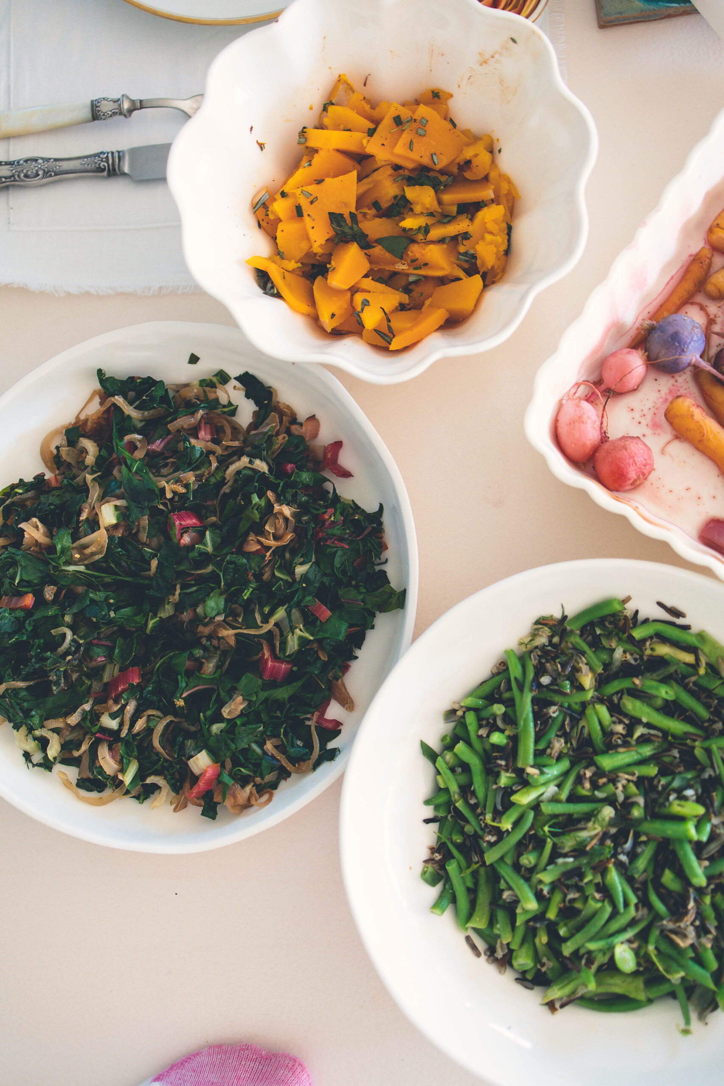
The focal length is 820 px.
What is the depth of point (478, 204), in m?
0.430
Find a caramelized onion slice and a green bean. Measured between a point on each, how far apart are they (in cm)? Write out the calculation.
Caramelized onion slice: at (86, 796), depth ~ 48.2 cm
Green bean: at (525, 717), depth ~ 42.0 cm
Offset in the image plane ~ 25.5 cm
Depth offset = 48.2 - 42.0 = 6.2 cm
Distance = sqrt(offset in the image plane**2 + depth offset**2) = sqrt(25.5**2 + 6.2**2) = 26.2 cm
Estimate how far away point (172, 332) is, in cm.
46.2
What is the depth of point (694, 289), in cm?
46.2
